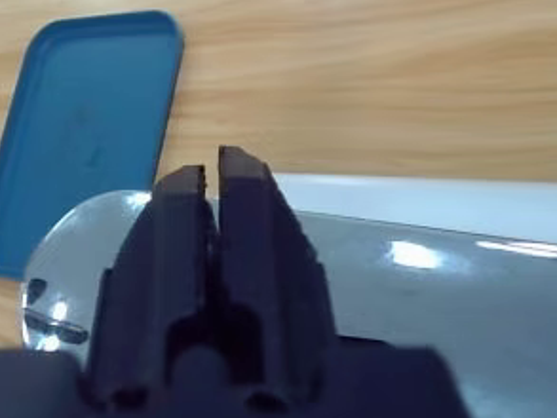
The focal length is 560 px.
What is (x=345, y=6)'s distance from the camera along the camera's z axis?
0.407 m

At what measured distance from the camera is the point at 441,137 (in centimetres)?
35.9

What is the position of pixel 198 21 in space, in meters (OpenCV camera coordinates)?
(-0.064, -0.150, 0.449)

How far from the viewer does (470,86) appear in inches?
14.28

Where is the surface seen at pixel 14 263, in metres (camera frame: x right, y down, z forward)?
(-0.219, 0.045, 0.444)

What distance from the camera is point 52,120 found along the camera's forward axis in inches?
18.63

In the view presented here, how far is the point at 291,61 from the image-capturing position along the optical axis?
410 millimetres

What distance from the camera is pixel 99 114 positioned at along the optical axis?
0.455m

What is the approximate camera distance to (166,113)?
1.408 feet

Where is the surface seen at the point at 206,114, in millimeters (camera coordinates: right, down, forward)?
(-54, -71, 422)

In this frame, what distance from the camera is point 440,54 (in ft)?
1.230

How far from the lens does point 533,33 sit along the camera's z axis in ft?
1.180
